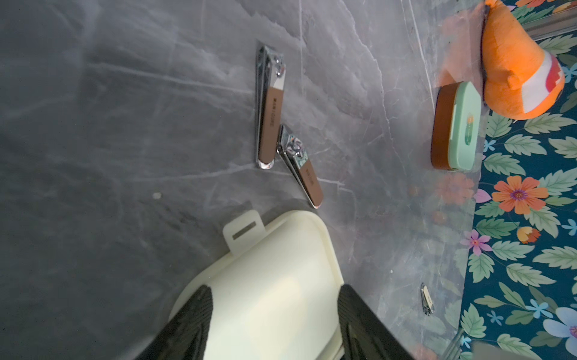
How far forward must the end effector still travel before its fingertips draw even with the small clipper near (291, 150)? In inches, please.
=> 2 inches forward.
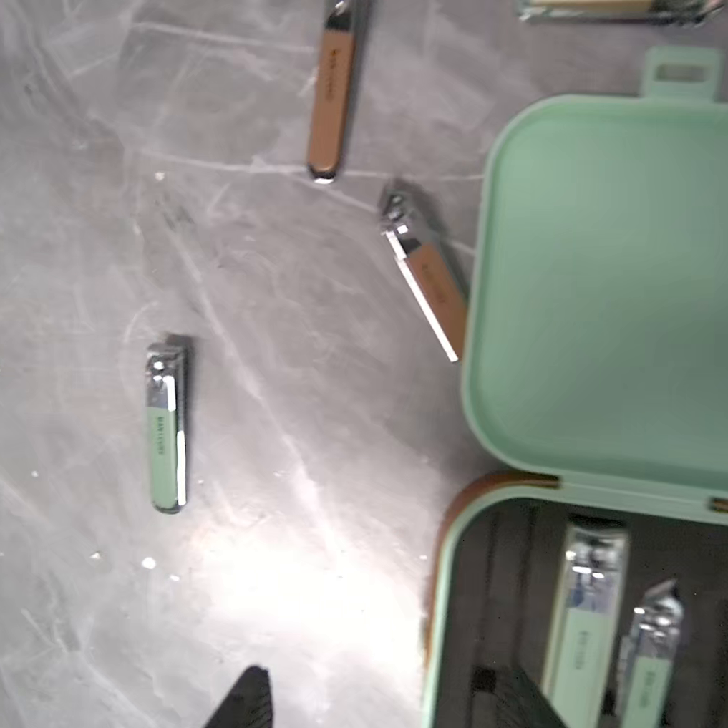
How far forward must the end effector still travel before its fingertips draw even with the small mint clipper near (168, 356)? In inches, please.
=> 4 inches forward.
